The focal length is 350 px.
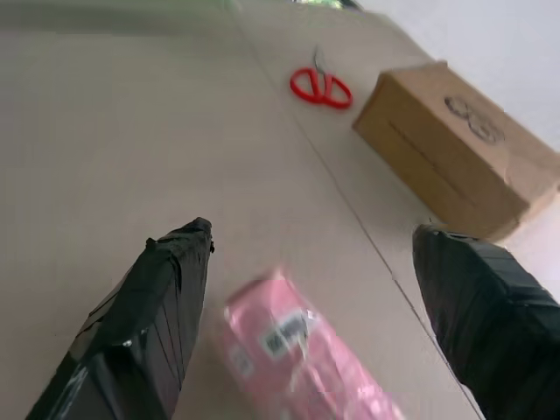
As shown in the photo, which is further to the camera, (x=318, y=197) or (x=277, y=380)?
(x=318, y=197)

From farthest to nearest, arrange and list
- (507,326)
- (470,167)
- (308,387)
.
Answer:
(470,167) > (308,387) > (507,326)

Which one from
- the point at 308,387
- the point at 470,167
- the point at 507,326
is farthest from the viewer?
the point at 470,167

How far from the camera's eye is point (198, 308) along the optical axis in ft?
0.28

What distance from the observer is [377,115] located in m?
0.40

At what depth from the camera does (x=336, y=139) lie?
415 millimetres

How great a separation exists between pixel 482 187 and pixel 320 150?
0.17m

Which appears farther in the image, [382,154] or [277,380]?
[382,154]

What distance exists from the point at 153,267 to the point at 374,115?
1.262 ft

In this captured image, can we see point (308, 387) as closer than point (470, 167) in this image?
Yes

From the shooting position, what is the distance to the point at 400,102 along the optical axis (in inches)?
14.84

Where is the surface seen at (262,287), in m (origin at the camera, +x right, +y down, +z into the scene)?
(-0.008, 0.044, 0.194)

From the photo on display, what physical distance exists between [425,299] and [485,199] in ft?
0.99

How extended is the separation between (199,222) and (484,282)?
7.3cm

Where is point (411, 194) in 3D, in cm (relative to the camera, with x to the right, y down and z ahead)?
(15.6, -1.7, 39.4)

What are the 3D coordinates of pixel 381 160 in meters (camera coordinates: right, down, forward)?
(0.128, -0.059, 0.417)

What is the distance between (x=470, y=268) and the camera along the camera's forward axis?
0.234ft

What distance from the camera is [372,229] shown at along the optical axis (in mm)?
339

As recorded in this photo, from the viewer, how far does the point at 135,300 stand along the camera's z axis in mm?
60

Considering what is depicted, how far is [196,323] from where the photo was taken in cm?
8.4

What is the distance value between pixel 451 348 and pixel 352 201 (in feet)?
0.93

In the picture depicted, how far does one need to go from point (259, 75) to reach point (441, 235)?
0.40 meters

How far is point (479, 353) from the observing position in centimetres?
6.8
